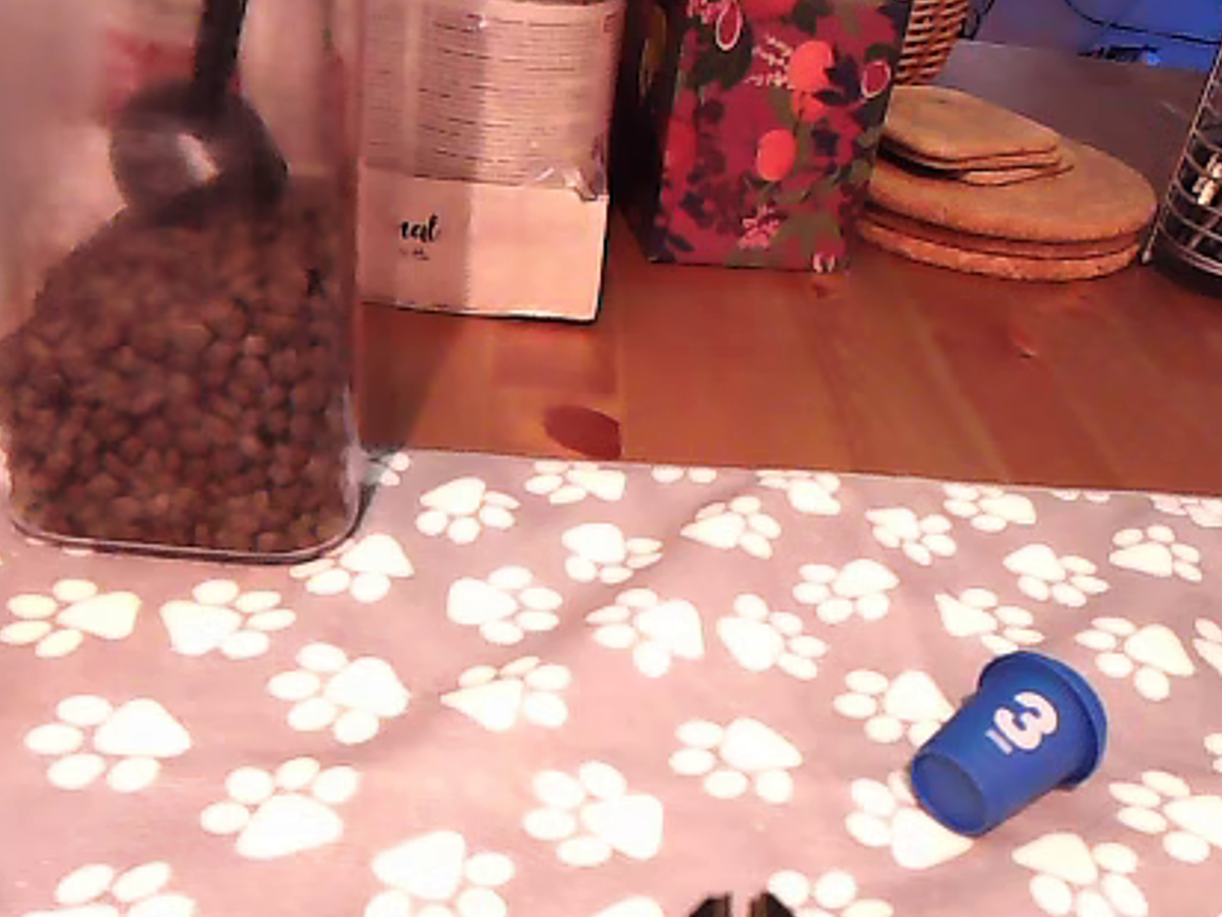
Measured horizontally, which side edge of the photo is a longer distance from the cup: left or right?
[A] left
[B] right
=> A
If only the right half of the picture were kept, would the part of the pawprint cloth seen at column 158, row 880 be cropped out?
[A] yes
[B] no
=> A
